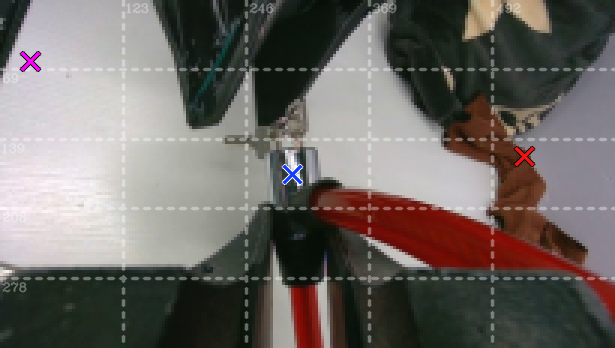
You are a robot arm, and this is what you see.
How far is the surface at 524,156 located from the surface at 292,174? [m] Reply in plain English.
They're about 0.516 m apart.
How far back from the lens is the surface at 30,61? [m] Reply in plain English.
Approximately 0.219 m.
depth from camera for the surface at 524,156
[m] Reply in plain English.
It's roughly 0.502 m from the lens.
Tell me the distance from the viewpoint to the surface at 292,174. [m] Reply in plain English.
Roughly 0.133 m.
